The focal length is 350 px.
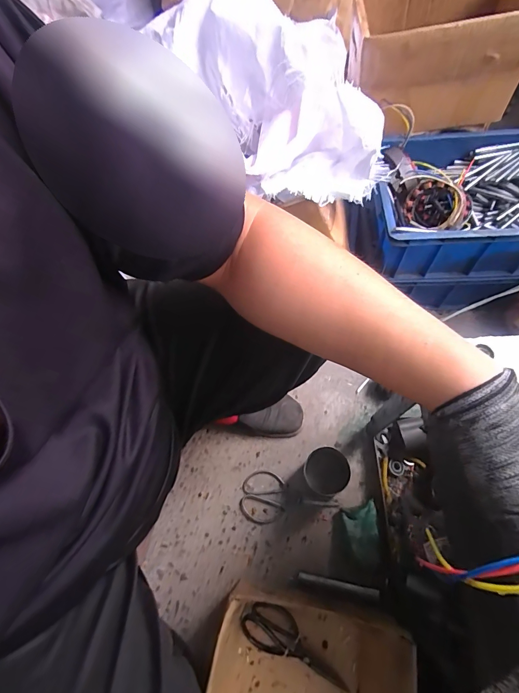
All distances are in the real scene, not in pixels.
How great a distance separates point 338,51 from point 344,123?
489 mm

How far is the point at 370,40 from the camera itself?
630mm

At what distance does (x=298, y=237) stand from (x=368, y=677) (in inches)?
29.08

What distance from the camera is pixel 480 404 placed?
9.24 inches

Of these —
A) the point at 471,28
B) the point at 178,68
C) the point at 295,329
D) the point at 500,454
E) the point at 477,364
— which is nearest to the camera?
the point at 500,454

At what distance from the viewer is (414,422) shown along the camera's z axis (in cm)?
73.5

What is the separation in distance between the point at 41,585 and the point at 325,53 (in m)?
1.293

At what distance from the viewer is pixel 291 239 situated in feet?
0.986

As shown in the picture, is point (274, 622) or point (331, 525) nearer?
point (274, 622)

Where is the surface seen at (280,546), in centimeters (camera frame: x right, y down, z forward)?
(4.4, 40.6, 73.0)

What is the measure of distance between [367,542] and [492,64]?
3.094 ft

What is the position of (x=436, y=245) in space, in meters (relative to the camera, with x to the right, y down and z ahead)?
(0.351, -0.199, 0.688)

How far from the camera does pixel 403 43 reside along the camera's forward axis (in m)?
0.629

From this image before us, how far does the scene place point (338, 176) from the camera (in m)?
0.671

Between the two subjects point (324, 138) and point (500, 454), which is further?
point (324, 138)

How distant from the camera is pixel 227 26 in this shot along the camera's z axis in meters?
0.655

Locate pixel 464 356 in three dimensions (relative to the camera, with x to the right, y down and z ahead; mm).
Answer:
(148, 7, 253)

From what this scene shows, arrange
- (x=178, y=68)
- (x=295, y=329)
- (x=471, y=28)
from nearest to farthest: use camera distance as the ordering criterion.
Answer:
(x=295, y=329) → (x=471, y=28) → (x=178, y=68)

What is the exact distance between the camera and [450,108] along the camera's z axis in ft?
2.446

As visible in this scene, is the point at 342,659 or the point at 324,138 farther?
the point at 324,138

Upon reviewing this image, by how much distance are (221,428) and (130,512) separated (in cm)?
48.5

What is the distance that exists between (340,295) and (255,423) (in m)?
0.547

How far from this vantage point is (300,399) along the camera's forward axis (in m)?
0.849
